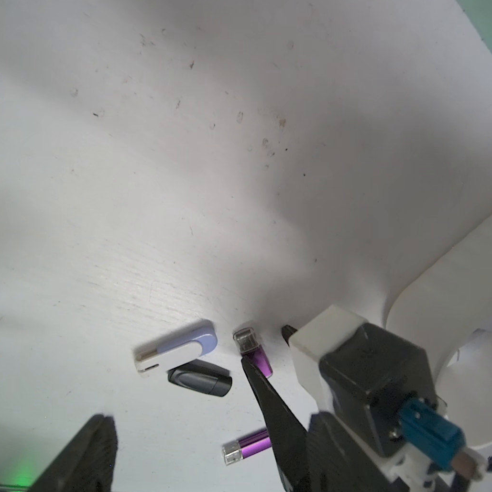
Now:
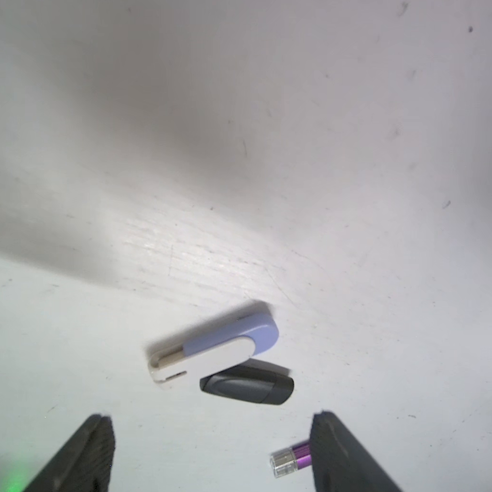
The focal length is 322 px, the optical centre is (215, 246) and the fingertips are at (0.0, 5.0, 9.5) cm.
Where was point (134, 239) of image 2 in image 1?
[130, 279]
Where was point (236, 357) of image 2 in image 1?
[190, 355]
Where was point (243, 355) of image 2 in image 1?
[194, 355]
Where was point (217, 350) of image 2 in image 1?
[177, 349]
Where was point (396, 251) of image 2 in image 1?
[289, 289]
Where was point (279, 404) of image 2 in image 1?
[222, 396]
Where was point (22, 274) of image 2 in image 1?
[66, 299]
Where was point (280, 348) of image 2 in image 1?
[219, 352]
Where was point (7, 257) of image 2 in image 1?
[59, 288]
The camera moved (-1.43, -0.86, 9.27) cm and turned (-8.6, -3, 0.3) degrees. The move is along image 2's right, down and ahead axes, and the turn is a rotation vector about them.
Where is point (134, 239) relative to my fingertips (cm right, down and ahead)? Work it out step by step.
Match in image 1: (130, 279)
Lens distortion: small
Corrected for the turn = (130, 279) rotated by (8.6, 3, -0.3) degrees = (148, 231)
Shift in x = 148 - 134 = 14 px
Pixels from centre = 148 - 215 = -67 px
Depth = (focal length · move right - pixels from centre · move ahead) / shift = (322 · (-1.43) - (-67) · 9.27) / 14 = (-460.46 - (-621.09)) / 14 = 160.63 / 14 = 11.5 cm
Right of the camera = (x - centre x) · depth / focal length = (134 - 215) · 11.5 / 322 = -2.9 cm
Down from the camera = (y - centre y) · depth / focal length = (239 - 246) · 11.5 / 322 = -0.2 cm
From the fingertips = (right, down, depth) - fingertips = (-2.9, -0.2, 11.5) - (0.0, 5.0, 9.5) = (-2.9, -5.2, 2.0) cm
If I closed now, would that point be between the fingertips? no
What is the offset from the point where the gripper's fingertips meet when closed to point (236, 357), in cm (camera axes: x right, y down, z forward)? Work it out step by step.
Match in image 1: (190, 355)
Lens distortion: small
Corrected for the turn = (190, 355) rotated by (8.6, 3, -0.3) degrees = (208, 303)
Shift in y = 303 - 357 = -54 px
Pixels from centre = 303 - 246 = 57 px
Depth = (focal length · move down - pixels from centre · move ahead) / shift = (322 · (-0.86) - 57 · 9.27) / (-54) = (-276.92 - 528.39) / (-54) = -805.31 / (-54) = 14.9 cm
Right of the camera ≈ 1.0 cm
Down from the camera ≈ 4.8 cm
From the fingertips = (right, down, depth) - fingertips = (1.0, 4.8, 14.9) - (0.0, 5.0, 9.5) = (1.0, -0.2, 5.4) cm
If I closed now, would that point be between the fingertips? no
